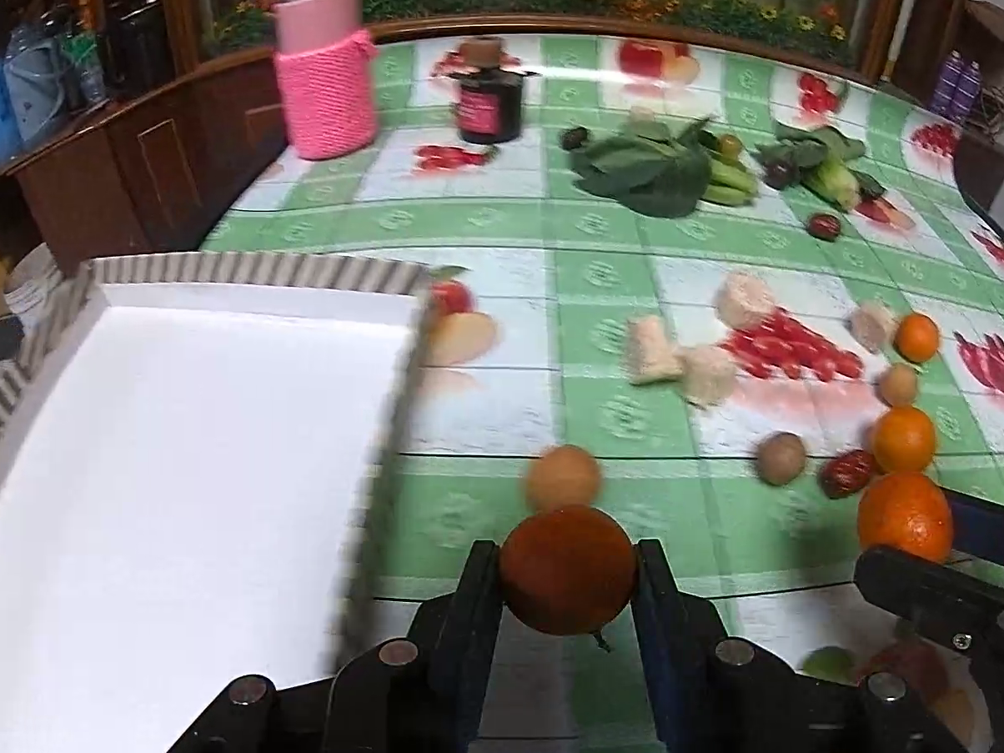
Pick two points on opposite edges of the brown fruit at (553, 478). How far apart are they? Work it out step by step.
True size ≈ 2.7 cm
Opposite edges: (524, 484), (602, 470)
Size in the image = √((602 - 524)² + (484 - 470)²) = 79 px
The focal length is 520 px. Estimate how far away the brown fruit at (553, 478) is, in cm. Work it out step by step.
Depth = focal length × true size / size in the image = 520 × 2.7 / 79 = 17.8 cm
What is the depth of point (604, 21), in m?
0.921
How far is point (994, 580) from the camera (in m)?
0.175
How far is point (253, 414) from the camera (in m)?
0.193
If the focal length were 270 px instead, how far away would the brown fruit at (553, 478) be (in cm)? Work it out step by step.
Depth = focal length × true size / size in the image = 270 × 2.7 / 79 = 9.2 cm
